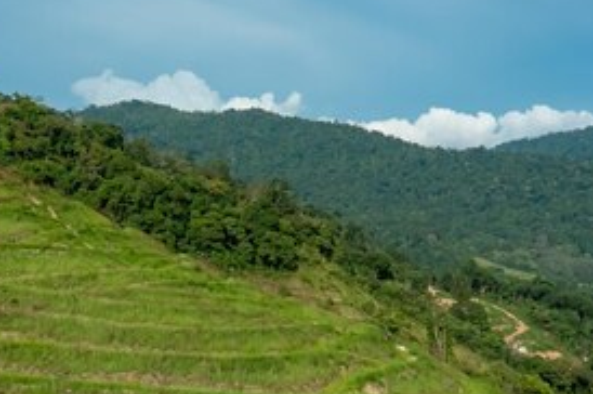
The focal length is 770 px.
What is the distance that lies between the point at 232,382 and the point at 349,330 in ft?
42.5

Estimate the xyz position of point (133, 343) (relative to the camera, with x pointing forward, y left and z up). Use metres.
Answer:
(39.15, 8.57, -7.69)

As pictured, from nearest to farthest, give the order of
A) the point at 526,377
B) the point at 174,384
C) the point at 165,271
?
the point at 174,384 < the point at 165,271 < the point at 526,377

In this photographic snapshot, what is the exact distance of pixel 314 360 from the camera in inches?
1704

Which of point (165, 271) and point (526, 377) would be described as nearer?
point (165, 271)

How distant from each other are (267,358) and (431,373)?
1117 cm

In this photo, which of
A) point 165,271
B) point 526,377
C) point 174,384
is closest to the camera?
point 174,384

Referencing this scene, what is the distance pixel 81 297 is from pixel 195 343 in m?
7.25

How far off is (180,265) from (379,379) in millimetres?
17276

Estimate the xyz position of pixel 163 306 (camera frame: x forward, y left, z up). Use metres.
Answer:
(44.29, 7.86, -6.47)

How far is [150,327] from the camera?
40.7 metres

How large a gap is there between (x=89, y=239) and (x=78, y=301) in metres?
12.3

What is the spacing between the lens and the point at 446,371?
4921 centimetres

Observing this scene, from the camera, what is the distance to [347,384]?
138 ft

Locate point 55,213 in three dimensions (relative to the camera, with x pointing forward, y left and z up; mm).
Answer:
(57819, 18792, -1291)

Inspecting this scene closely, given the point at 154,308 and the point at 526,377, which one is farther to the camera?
the point at 526,377

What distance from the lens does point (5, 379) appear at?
32805mm

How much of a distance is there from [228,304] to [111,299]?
8.08m

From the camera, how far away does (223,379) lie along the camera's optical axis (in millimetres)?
38932

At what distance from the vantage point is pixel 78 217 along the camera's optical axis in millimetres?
59205

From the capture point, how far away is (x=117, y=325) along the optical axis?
39.9 meters

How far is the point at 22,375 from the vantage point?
3345 centimetres
